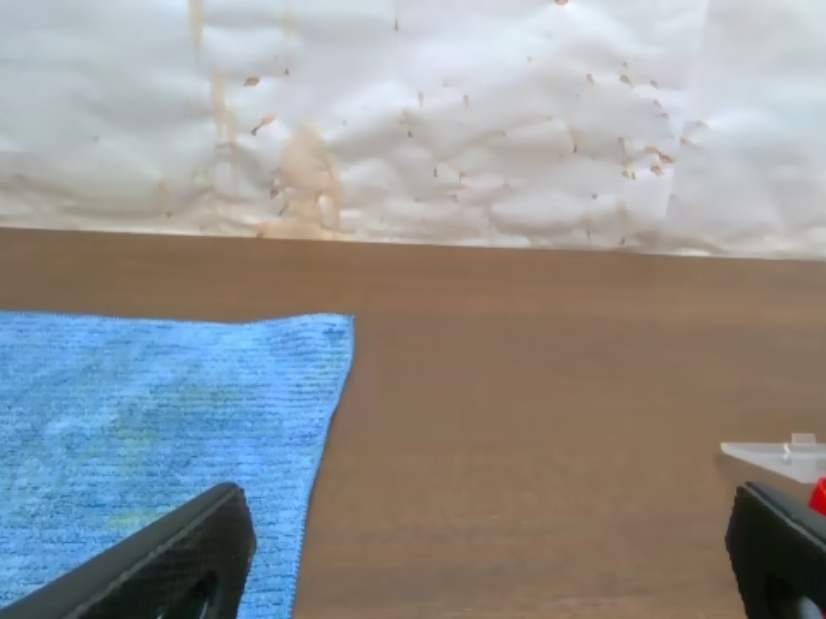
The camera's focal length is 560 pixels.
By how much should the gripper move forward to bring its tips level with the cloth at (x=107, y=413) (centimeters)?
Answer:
19 cm.
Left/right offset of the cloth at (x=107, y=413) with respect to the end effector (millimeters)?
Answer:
244 mm to the left.
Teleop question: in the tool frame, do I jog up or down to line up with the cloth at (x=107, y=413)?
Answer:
Down.
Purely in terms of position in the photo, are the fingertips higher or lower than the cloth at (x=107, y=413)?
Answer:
Lower.
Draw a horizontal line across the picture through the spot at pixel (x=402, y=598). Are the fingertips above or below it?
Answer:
Above.
